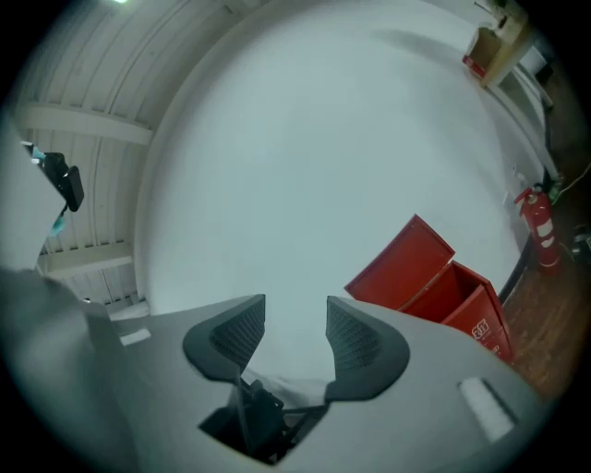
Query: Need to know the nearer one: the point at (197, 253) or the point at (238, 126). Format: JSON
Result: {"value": "point at (238, 126)"}
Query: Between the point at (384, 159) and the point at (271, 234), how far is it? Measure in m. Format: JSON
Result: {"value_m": 0.399}
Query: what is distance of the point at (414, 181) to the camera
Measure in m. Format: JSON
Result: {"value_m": 0.290}
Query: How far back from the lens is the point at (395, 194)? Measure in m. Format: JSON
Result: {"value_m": 0.311}
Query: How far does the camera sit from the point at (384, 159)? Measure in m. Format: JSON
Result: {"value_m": 0.310}
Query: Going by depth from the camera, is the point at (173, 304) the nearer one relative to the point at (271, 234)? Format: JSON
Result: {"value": false}
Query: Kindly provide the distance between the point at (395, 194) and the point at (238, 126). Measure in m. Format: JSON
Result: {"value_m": 0.631}
